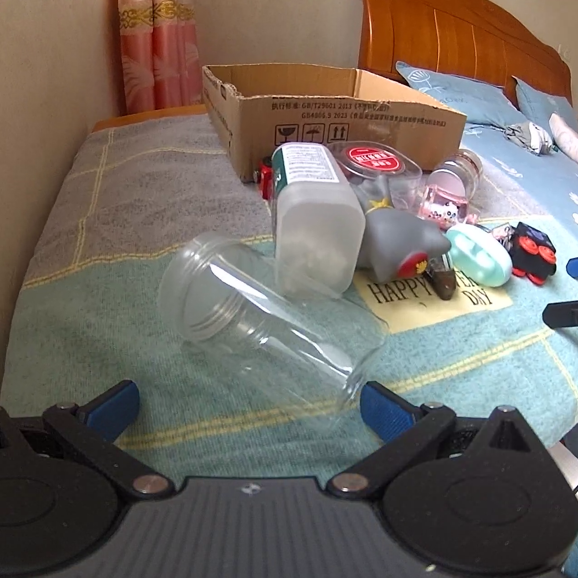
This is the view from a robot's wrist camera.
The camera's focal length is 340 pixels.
Q1. State whether the mint egg-shaped case located at x=477, y=252 lies to the right or left of the frosted white bottle as seen in the image.
A1. Right.

Q2. Going from the frosted white bottle located at x=313, y=216 to the grey toy located at x=399, y=238, what are the camera-frame left/right, up/down and forward/back distances?
A2. Right by 0.054 m, down by 0.004 m and forward by 0.021 m.

Q3. In this wrist-camera shot, is the open cardboard box located at x=326, y=111 to the right or the left of the mint egg-shaped case located at x=477, y=252?
A3. Left.

Q4. On screen, must the frosted white bottle move down or up to reach the open cardboard box located at x=326, y=111?
A4. Up.

Q5. In the robot's view, is the frosted white bottle wider than 0.1 m?
A5. Nope.

Q6. Where is the mint egg-shaped case located at x=477, y=252 vertically in the frame compared to the open cardboard box located at x=326, y=111, up or down?
A6. Down.

